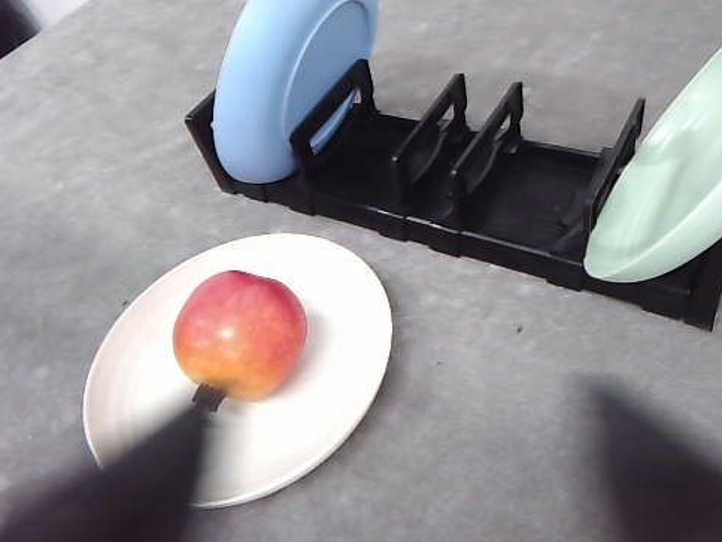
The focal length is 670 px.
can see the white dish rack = No.
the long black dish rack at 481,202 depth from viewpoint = 0.506m.
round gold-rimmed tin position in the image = Can't see any round gold-rimmed tin.
